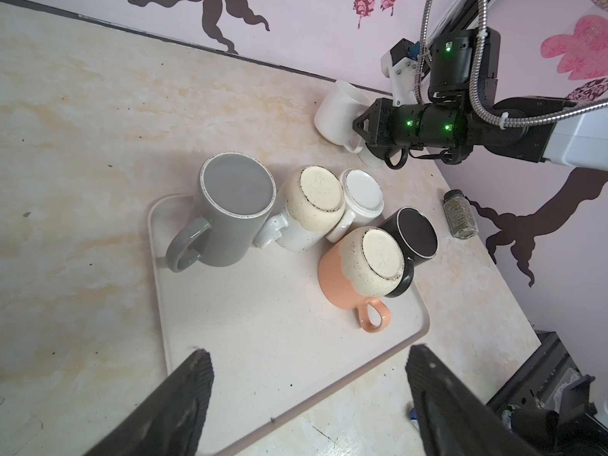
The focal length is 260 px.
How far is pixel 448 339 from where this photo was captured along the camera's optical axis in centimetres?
44.4

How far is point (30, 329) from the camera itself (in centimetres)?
23.3

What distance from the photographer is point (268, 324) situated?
0.322 metres

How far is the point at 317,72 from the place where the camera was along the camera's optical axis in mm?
664

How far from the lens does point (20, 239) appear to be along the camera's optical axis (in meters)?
0.255

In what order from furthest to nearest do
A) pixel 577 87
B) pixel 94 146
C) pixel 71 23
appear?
1. pixel 577 87
2. pixel 71 23
3. pixel 94 146

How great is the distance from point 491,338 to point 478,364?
72mm

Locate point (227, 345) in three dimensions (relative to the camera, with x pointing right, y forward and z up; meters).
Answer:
(-0.084, 0.292, -0.121)

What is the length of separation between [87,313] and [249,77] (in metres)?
0.456

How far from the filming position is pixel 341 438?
0.305 metres

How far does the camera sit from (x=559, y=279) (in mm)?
582

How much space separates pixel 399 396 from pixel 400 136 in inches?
13.66

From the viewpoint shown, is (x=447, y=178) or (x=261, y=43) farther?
(x=447, y=178)

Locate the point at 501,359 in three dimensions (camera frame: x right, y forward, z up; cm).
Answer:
(36.6, 47.9, -22.8)

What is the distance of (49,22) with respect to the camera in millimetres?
369

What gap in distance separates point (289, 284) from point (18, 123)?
36.3cm

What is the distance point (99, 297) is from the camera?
263 mm

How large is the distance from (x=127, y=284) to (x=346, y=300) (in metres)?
0.258

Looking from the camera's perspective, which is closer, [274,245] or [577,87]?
[274,245]

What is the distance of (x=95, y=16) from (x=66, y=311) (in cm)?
45.8

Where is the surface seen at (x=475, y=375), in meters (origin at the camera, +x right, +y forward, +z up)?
(0.289, 0.436, -0.231)

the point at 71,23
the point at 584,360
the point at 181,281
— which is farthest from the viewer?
the point at 584,360
